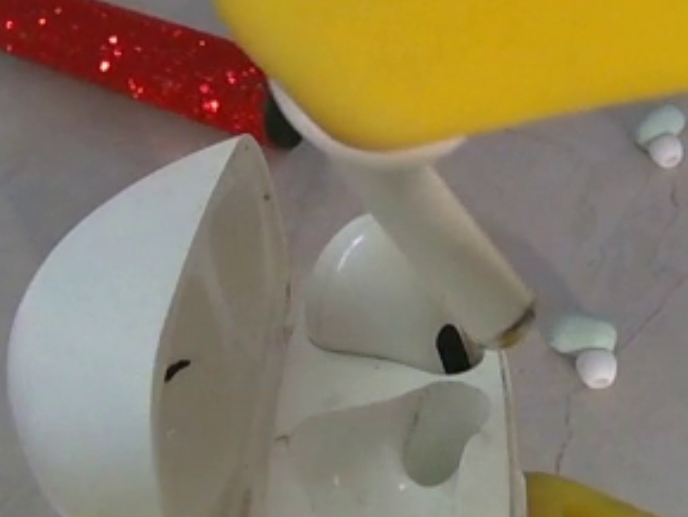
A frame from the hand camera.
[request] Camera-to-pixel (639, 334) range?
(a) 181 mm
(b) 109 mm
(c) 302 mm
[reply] c
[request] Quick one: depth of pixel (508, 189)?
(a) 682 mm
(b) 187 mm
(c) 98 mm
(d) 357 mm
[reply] d
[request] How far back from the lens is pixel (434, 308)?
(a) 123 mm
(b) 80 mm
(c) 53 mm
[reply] b
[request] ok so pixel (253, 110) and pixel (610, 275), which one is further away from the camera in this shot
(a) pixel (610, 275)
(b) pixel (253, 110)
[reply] b
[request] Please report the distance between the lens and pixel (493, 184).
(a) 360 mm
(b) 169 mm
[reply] a
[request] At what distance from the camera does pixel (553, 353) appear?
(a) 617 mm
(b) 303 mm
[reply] b
